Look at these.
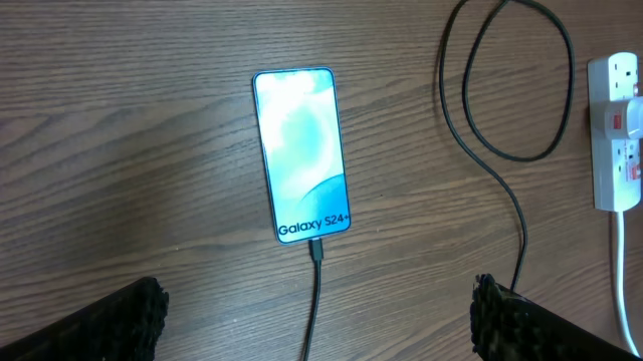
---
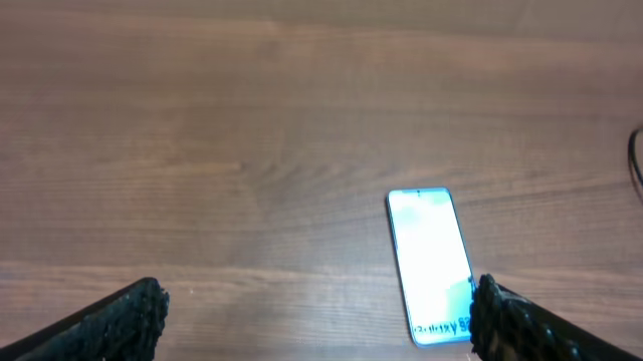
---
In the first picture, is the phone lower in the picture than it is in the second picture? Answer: no
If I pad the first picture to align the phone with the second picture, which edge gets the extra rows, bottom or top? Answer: top
